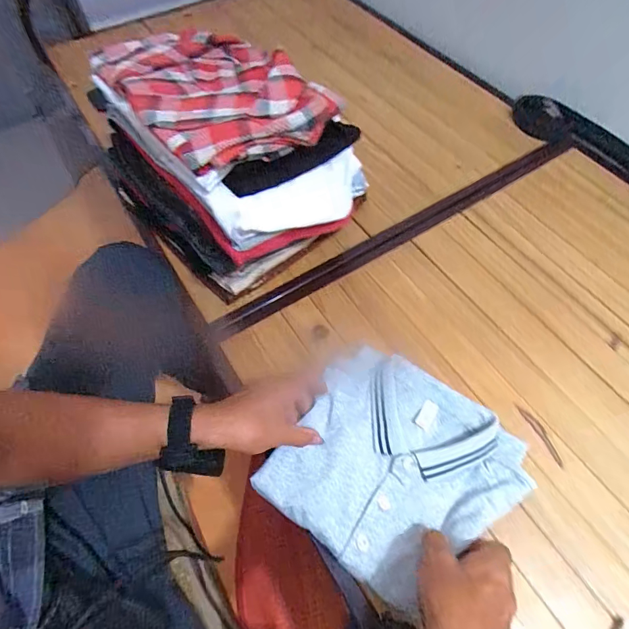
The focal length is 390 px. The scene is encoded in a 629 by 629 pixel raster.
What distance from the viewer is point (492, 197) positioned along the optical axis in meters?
0.676

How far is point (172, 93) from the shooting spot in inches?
18.21

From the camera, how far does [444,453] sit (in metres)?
0.444

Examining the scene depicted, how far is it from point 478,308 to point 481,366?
8.9 centimetres

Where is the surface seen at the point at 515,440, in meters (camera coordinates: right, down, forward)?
(0.240, 0.151, 0.465)

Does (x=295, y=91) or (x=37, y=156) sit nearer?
(x=295, y=91)

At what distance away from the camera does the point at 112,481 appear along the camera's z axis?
41.9 cm

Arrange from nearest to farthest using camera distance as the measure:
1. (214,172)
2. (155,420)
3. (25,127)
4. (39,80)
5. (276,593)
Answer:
(155,420) < (214,172) < (276,593) < (39,80) < (25,127)

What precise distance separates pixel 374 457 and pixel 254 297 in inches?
11.05

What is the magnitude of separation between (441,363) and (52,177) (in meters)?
1.205

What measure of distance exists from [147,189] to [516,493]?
2.020 feet

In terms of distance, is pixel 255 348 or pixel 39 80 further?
pixel 39 80

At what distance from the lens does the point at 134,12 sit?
32.53 inches

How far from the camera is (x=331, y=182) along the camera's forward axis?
50.7 centimetres

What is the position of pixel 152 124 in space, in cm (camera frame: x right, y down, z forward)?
(-17.5, -20.5, 41.9)

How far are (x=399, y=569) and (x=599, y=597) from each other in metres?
0.213

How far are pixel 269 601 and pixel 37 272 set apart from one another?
1.267 metres

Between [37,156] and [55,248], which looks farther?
[55,248]

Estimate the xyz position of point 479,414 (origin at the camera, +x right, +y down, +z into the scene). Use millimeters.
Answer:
(198, 120, 466)

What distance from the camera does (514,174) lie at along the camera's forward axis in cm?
71.3

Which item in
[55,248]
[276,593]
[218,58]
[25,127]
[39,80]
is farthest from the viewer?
[55,248]

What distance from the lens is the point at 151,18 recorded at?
2.730 feet

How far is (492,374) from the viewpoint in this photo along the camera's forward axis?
58.5 centimetres
